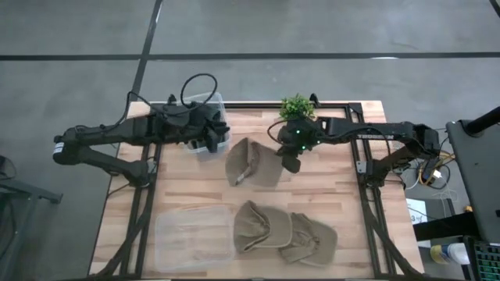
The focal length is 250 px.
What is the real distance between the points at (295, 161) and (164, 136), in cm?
41.6
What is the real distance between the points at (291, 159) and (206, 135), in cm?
29.0
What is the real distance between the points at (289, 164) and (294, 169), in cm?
3.0
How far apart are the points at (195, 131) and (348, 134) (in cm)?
43.0
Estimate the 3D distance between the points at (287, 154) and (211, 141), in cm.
27.4
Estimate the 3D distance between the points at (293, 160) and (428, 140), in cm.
37.4
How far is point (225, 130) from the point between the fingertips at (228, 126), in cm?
3.0
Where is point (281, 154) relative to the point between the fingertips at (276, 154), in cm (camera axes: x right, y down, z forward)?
1.4, -0.2, -3.1
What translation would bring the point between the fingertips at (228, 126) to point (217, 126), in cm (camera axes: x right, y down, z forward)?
-3.4, 0.0, -0.4
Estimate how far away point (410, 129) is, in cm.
65.1
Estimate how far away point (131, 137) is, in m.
0.628
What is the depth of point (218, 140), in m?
0.673
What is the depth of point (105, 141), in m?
0.655
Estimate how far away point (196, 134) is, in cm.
70.6
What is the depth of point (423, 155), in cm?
67.5
